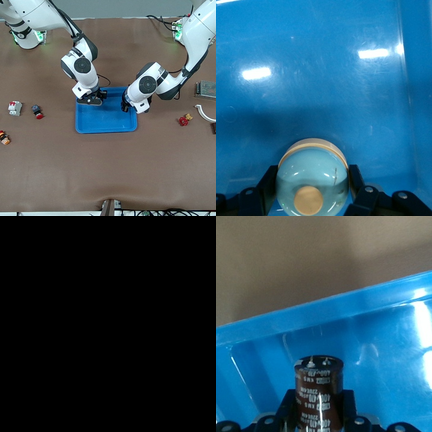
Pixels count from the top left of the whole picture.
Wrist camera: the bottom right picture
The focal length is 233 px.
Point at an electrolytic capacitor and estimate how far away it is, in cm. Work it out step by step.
Pixel: (317, 396)
Edge pixels: (296, 399), (341, 399)
Size in the image = 341 - 296 = 45 px
Actual size ≈ 2.6 cm
Distance from the camera = focal length · actual size / size in the image = 233 · 2.6 / 45 = 13.5 cm
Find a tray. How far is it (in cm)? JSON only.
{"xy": [410, 333], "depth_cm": 16.4}
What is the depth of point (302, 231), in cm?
15.1
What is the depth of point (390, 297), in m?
0.123
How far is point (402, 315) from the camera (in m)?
0.160
